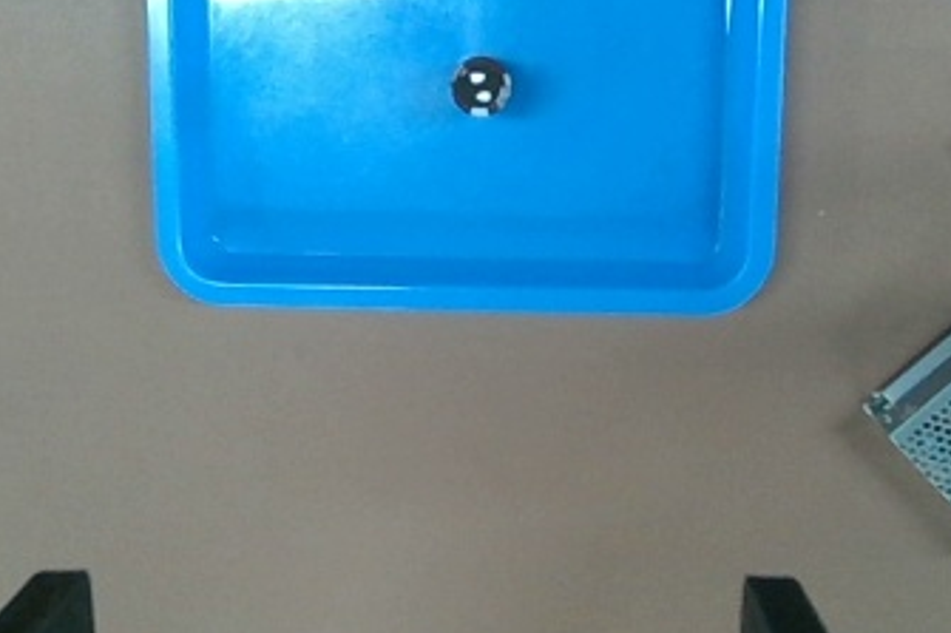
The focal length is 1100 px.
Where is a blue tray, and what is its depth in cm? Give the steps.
Location: (276, 237)
Endpoints: (149, 59), (784, 59)
Apparent size = 784 − 149 = 635 px
Actual size ≈ 33.5 cm
Distance from the camera = focal length × actual size / apparent size = 1100 × 33.5 / 635 = 58.0 cm
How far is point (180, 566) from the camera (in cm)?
65.7
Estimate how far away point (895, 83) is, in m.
0.59
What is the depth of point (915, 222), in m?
0.61
